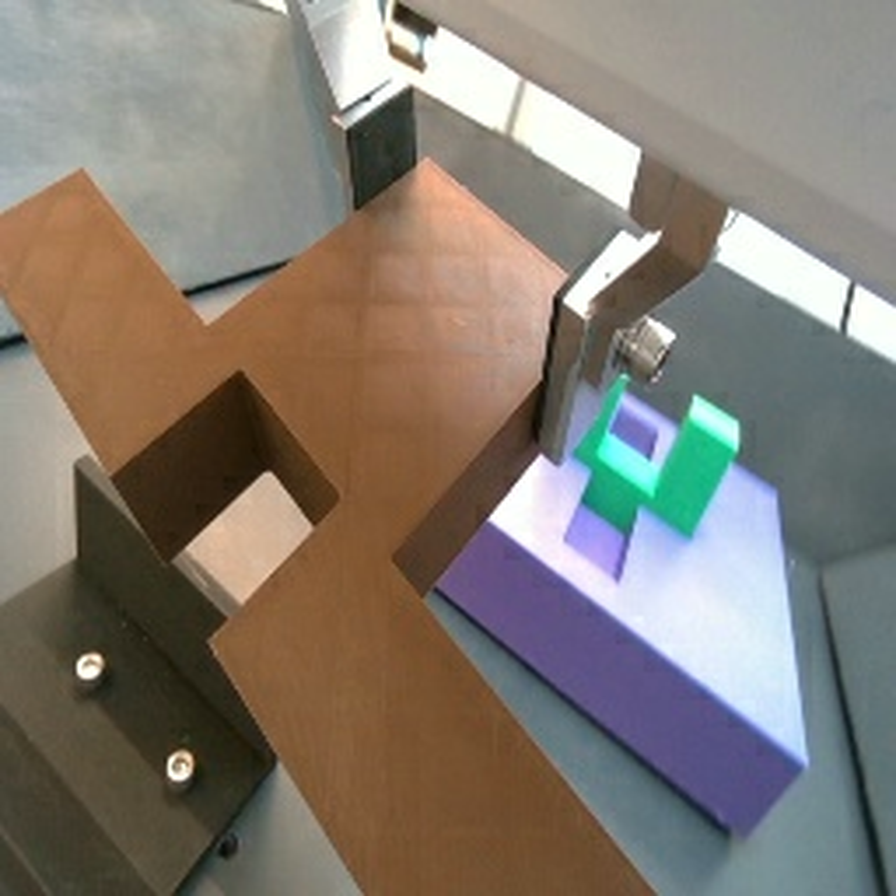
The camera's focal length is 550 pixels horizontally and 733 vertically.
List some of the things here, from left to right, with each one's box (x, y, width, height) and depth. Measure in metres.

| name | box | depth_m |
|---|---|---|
| black metal bracket | [0, 458, 276, 438] | 0.206 |
| purple block | [438, 458, 370, 375] | 0.273 |
| green plastic block | [574, 374, 164, 162] | 0.340 |

